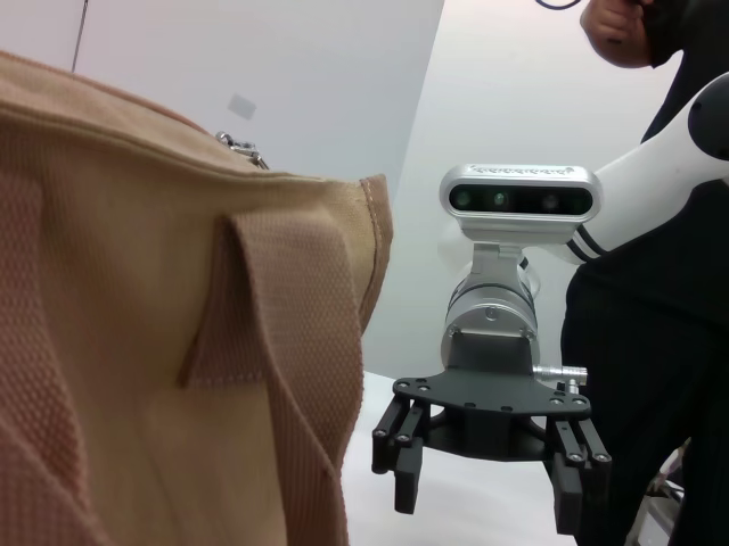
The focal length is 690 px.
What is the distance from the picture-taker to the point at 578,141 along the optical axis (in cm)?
156.5

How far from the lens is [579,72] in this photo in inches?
60.66

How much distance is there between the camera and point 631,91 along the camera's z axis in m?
1.549

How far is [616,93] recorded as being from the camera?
5.081 ft

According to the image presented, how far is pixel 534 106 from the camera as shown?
1559 millimetres

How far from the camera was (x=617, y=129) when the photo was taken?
5.115 feet

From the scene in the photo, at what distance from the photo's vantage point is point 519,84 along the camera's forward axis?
155.5 centimetres

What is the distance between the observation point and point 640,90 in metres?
1.549
